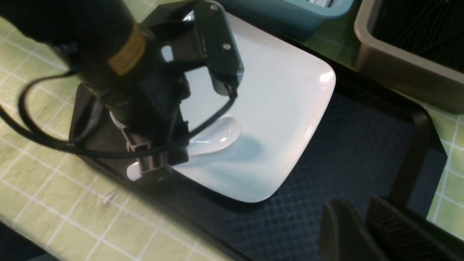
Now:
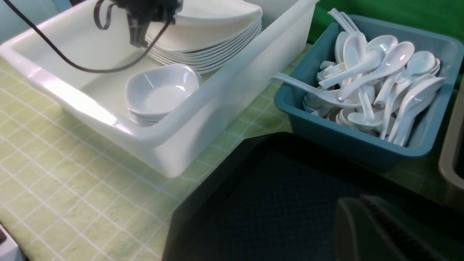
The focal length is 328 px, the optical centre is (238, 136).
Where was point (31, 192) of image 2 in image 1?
out of view
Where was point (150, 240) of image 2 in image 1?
[53, 120]
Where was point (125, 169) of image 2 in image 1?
[12, 44]
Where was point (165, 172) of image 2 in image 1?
hidden
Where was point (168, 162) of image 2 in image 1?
hidden
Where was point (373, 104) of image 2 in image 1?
out of view
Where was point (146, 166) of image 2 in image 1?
hidden
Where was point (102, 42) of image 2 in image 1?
out of view
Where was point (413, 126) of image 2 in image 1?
out of view
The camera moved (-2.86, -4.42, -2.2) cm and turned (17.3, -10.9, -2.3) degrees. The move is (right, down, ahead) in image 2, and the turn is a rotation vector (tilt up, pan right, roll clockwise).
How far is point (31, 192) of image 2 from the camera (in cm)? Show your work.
Same point in image 1: out of view, so can't triangulate
Depth by eye ~ 53.5 cm
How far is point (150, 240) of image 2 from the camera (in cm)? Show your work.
Same point in image 1: (53, 120)
Lens distortion: small
Without the rotation = (53, 120) rotated by (-17.3, 10.9, 2.3) degrees = (123, 212)
Disparity in y = 212 - 240 = -28 px
Pixels from centre = 212 - 136 = 76 px
Depth = (focal length * move down - pixels from centre * move ahead) / disparity = (328 * (-4.42) - 76 * (-2.2)) / (-28) = (-1449.76 - (-167.2)) / (-28) = -1282.56 / (-28) = 45.8 cm
